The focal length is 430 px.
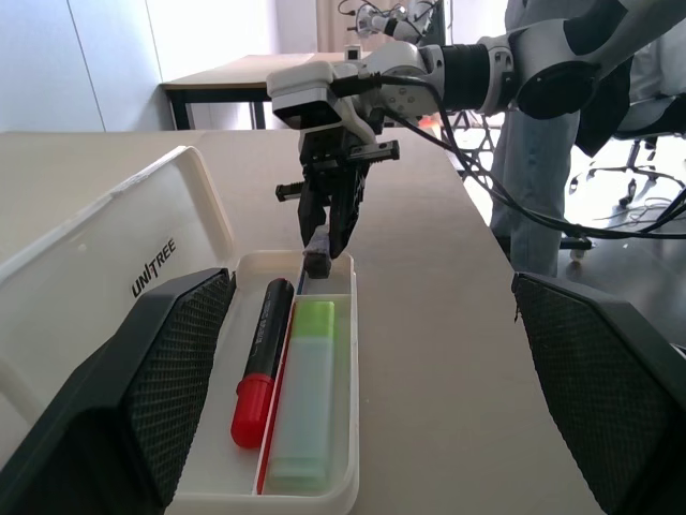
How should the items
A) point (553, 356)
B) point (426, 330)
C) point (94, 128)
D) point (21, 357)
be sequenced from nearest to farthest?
point (553, 356) → point (21, 357) → point (426, 330) → point (94, 128)

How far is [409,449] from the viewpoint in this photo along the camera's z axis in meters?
0.18

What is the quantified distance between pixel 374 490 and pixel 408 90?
0.30 m

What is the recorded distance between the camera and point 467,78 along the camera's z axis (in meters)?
0.36

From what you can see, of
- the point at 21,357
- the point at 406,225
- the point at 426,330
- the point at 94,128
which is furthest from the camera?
the point at 94,128

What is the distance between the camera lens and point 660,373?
0.06 m

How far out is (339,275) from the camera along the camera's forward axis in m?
0.32

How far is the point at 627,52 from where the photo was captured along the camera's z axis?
329mm

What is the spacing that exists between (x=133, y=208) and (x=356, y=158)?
16.9cm

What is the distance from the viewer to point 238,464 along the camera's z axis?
0.18 m

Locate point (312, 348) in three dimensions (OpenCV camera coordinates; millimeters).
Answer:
(-17, 49, 234)

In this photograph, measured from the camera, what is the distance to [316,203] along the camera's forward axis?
1.089 ft

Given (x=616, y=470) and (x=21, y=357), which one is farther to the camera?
(x=21, y=357)

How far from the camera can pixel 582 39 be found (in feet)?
1.09

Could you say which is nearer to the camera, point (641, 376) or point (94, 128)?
point (641, 376)

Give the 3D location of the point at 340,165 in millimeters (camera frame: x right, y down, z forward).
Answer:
(-2, -74, 333)

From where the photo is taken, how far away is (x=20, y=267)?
153 millimetres

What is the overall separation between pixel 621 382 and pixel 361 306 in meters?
0.21

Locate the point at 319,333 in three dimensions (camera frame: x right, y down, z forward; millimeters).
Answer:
(-13, 43, 245)

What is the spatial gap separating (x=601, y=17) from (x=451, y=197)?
7.79 inches

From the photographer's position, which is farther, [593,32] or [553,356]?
[593,32]

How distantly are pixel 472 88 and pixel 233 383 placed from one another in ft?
1.02

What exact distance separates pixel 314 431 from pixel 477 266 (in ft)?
0.64
